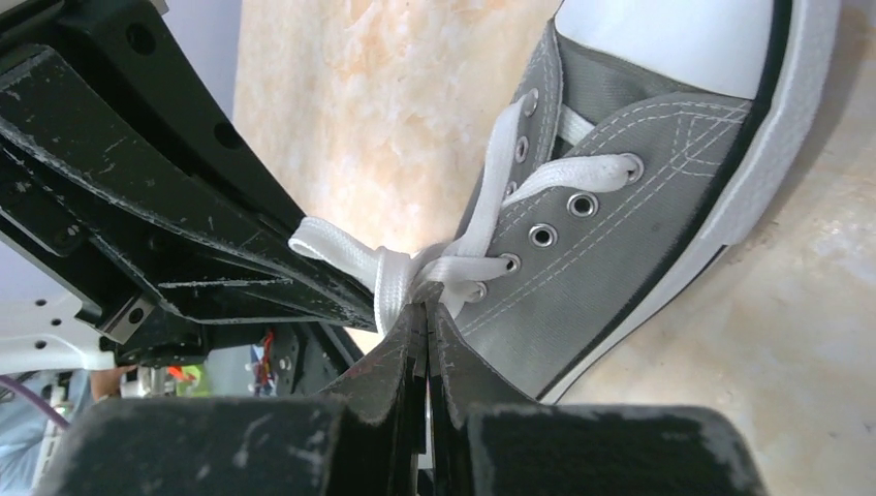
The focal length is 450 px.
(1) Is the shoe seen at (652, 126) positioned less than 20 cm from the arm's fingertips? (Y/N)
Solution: Y
